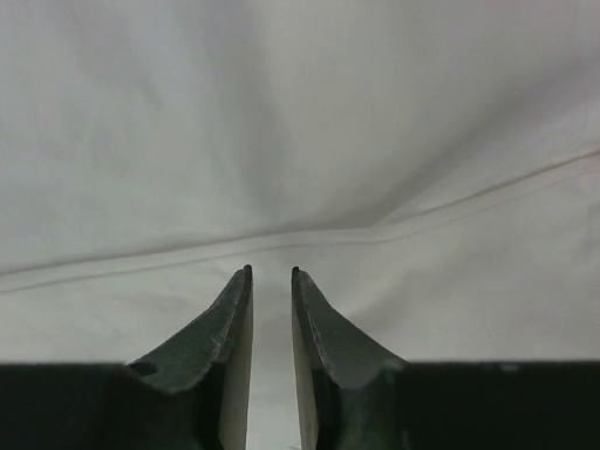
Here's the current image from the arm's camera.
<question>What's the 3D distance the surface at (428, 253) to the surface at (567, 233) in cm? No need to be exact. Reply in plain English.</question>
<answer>Best guess: 5 cm.</answer>
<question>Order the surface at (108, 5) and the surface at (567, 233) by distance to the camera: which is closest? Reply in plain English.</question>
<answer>That's the surface at (108, 5).</answer>
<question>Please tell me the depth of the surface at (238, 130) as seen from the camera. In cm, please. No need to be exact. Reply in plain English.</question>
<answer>Depth: 16 cm.</answer>
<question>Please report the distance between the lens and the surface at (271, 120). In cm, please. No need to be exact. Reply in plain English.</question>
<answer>Somewhere near 16 cm.</answer>
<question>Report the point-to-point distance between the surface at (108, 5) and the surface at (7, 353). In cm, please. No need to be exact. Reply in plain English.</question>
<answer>About 14 cm.</answer>
